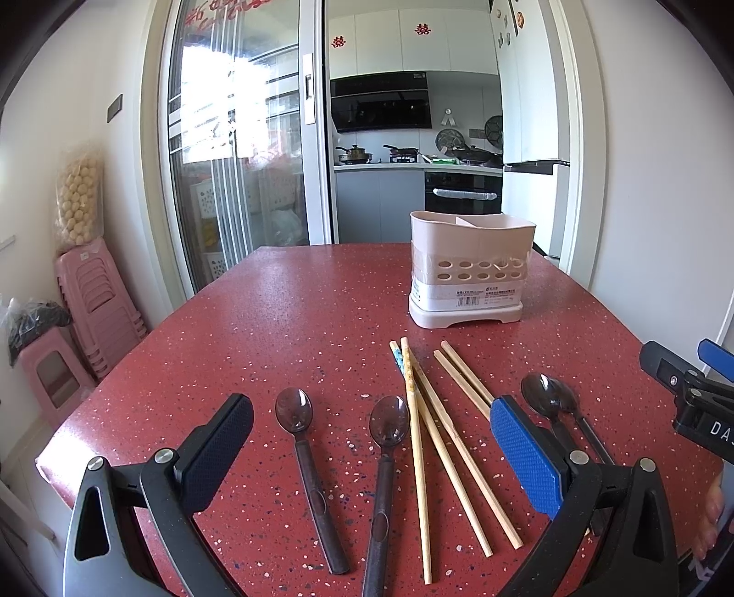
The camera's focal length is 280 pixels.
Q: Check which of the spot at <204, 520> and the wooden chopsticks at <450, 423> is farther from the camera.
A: wooden chopsticks at <450, 423>
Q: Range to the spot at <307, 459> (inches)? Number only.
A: 7.2
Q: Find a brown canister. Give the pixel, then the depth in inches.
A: No brown canister in this image
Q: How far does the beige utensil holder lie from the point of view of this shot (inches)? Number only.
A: 12.1
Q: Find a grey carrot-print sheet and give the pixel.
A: Grey carrot-print sheet not visible
